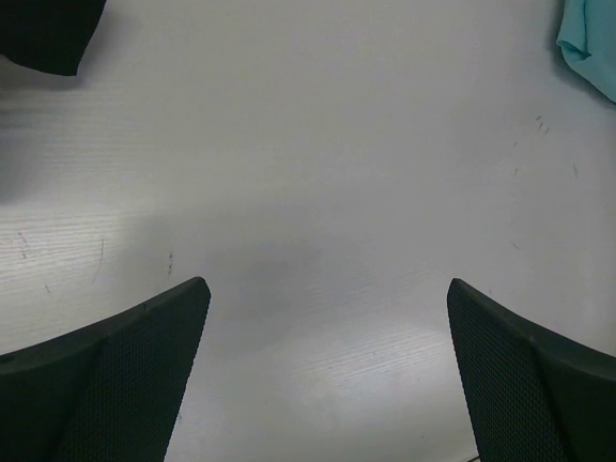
In the pointing direction, the distance still to close between the jaws and the black cloth located at (43, 19) is 196 mm.
In this image, the black cloth located at (43, 19) sits on the gripper's left.
